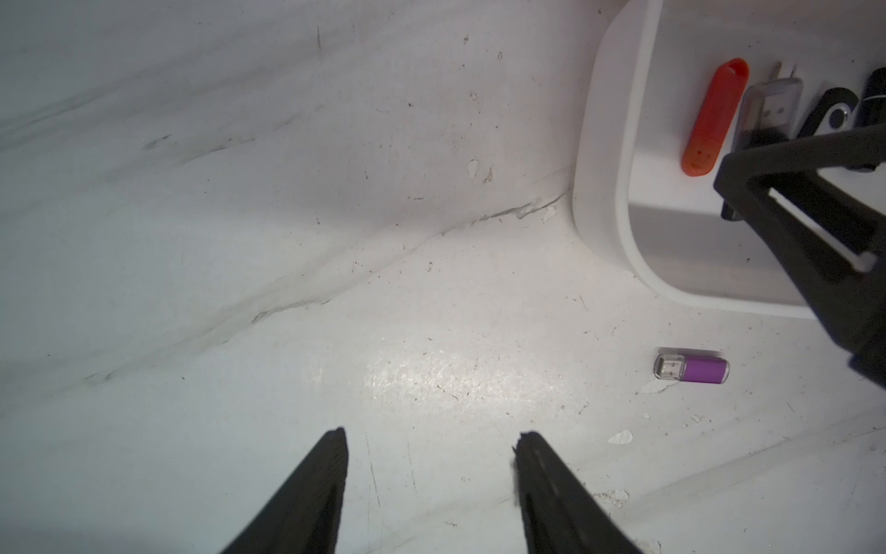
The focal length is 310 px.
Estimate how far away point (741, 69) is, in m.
0.184
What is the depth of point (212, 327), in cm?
19.5
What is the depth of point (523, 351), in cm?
21.1
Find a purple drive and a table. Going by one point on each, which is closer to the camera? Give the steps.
Purple drive: pixel (693, 369), depth ≈ 21.5 cm
Table: pixel (240, 239), depth ≈ 18.8 cm
Comparison: 18.8 < 21.5
Answer: table
